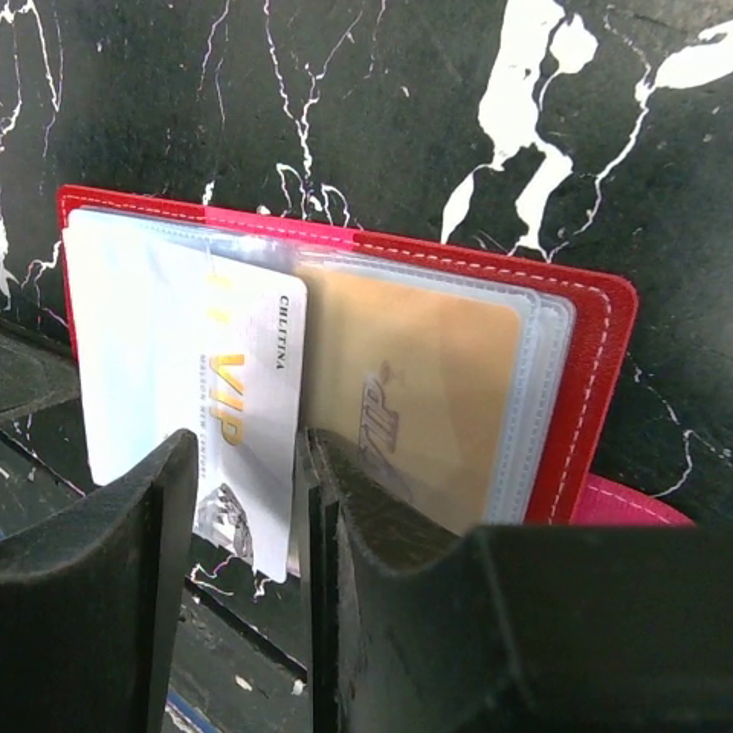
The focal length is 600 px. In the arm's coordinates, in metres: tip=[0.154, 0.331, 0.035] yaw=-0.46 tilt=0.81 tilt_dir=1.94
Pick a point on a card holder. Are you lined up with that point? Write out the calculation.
Card holder: at (594, 367)
Where the gripper would land if lowered vertically: (263, 429)
Error right in the image: about 0.071 m
Error up in the image: about 0.030 m
Image right, in the arm's axes = (cos(yaw), sin(yaw)) = (cos(-0.46), sin(-0.46)) = (0.896, -0.444)
Image up, in the arm's axes = (-sin(yaw), cos(yaw)) = (0.444, 0.896)
Move = error right * image right + error up * image up = 0.071 * (0.896, -0.444) + 0.030 * (0.444, 0.896) = (0.077, -0.005) m
Target = tip + move = (0.154, 0.331) + (0.077, -0.005) = (0.231, 0.326) m
Length of the move = sqrt(0.077^2 + (-0.005)^2) = 0.077 m
Lined up (within 0.02 m)? 0.077 >= 0.02, so no
